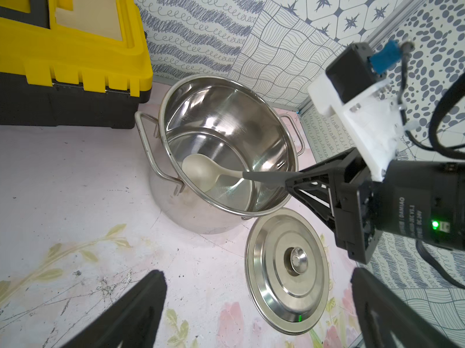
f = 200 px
Compared with the fingertips, the pot at (216, 121) sits off to the side by 10.2 centimetres to the left.
Compared with the fingertips, the lid at (286, 264) sits off to the side by 6.8 centimetres to the right.
